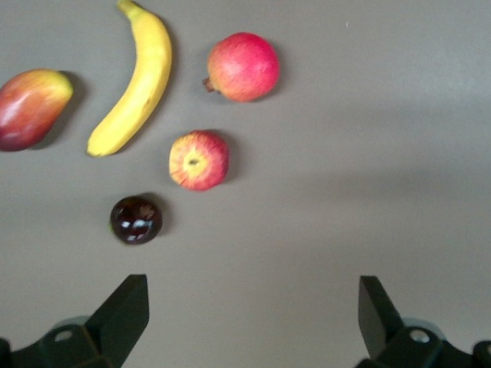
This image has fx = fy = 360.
Q1. To get the evenly pinkish-red fruit at pixel (242, 63) sliding away from the banana, which side of it do I hit, right or left, camera view?
A1. Left.

Q2. Which way should the banana slide to get farther from the centre of the photo, right or left?
A2. Left.

